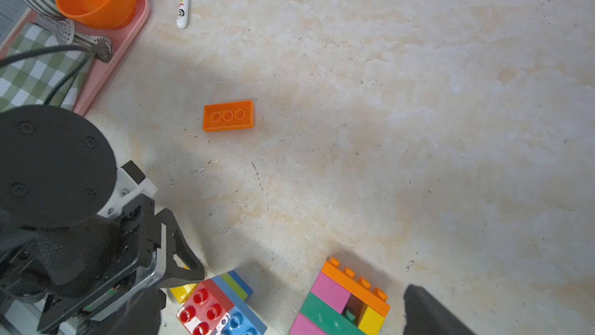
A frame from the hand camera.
Q1. Would the orange brick at column 231, row 115 lead if the yellow brick at column 371, row 320 and the orange brick at column 231, row 115 got reeled in toward the camera together?
A1. no

Q2. Seen from the reverse side of a transparent slide of this photo, which side of the orange brick at column 231, row 115 is the yellow brick at column 371, row 320 on: right or left?
A2. left

Q3. If the photo were rotated 180 degrees, would the orange brick at column 231, row 115 be to the right or left of the yellow brick at column 371, row 320?
A3. right

Q4. Reading the image from its top edge downward, does the yellow brick at column 371, row 320 come after the orange brick at column 231, row 115?
A4. yes

